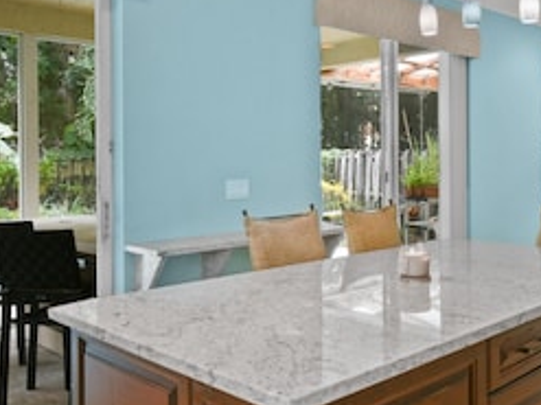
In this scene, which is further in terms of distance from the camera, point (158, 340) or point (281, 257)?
point (281, 257)

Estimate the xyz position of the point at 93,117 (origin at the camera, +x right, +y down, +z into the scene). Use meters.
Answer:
(-0.87, -0.44, 3.36)

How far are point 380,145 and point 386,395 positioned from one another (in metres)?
3.62

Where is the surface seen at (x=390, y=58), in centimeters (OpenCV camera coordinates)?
(96, -113, 472)

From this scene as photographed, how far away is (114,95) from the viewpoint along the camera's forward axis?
322 cm

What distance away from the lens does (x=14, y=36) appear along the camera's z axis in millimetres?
3564

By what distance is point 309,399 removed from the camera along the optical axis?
107 cm

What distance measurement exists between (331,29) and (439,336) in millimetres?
3157

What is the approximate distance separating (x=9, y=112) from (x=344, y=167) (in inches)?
82.4

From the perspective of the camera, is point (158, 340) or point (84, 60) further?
point (84, 60)

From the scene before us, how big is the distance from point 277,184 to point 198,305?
2060mm

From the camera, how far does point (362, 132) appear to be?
4.59 meters

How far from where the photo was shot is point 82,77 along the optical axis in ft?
11.3

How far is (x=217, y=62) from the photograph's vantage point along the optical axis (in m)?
3.51

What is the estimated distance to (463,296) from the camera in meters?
1.74

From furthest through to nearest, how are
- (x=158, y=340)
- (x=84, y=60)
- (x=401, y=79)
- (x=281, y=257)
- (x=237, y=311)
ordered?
(x=401, y=79) → (x=84, y=60) → (x=281, y=257) → (x=237, y=311) → (x=158, y=340)

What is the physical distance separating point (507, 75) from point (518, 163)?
842mm

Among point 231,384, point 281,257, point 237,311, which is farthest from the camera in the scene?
point 281,257

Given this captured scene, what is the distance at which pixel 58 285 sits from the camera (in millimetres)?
3447

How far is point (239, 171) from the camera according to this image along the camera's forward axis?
3.63 meters

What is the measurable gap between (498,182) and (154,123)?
3.43m

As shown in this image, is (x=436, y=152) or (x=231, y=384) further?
(x=436, y=152)

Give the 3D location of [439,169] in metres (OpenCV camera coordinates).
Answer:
(1.44, -0.28, 5.09)
